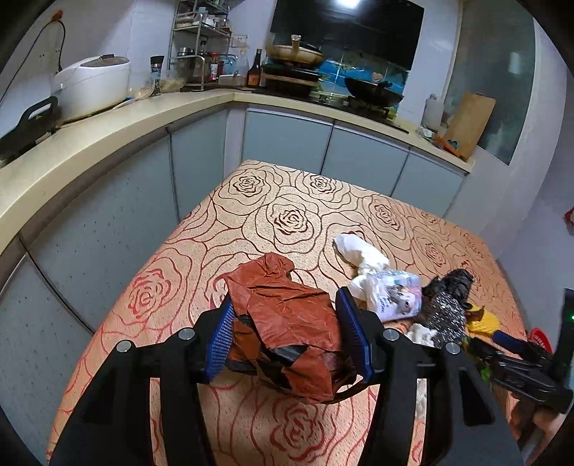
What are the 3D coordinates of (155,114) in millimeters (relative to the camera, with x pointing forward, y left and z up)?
(345, 272, 256)

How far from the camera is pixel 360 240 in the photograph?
27.4 centimetres

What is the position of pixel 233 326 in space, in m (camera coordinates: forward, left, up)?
(0.097, 0.025, -0.042)

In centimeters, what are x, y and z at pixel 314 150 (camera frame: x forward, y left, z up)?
(88.7, -11.8, 37.3)

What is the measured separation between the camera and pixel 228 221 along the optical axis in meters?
0.30

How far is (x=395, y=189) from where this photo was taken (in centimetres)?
95.1

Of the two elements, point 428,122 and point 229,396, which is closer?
point 229,396

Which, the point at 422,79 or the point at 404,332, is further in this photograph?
the point at 422,79

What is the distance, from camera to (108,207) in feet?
1.02

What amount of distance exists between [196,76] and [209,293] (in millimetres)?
1043

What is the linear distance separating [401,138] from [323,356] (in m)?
0.99

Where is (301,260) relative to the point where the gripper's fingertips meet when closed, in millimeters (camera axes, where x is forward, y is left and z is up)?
(139, -19, 7)

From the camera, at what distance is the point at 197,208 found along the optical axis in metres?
0.31

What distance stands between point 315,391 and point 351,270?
207mm

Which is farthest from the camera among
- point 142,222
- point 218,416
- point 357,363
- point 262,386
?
point 142,222

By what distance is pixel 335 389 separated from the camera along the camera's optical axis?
0.08m

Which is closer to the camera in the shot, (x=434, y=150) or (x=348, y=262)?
(x=348, y=262)

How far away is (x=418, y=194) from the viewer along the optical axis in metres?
0.95

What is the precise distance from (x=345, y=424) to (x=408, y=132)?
1079 millimetres

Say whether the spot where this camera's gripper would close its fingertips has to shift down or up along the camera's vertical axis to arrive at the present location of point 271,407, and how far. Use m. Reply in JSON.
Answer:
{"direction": "down", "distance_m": 0.100}

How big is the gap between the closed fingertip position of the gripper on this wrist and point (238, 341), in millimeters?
44

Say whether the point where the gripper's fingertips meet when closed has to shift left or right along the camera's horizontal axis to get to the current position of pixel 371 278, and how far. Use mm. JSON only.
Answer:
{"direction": "right", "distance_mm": 88}

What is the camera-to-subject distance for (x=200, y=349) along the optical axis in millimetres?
69

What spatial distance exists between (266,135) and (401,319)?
86.3 centimetres

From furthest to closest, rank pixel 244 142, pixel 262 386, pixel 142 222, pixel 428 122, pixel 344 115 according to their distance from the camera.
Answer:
pixel 428 122
pixel 244 142
pixel 344 115
pixel 142 222
pixel 262 386

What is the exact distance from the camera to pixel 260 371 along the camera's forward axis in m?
0.09

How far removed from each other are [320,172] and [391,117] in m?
0.75
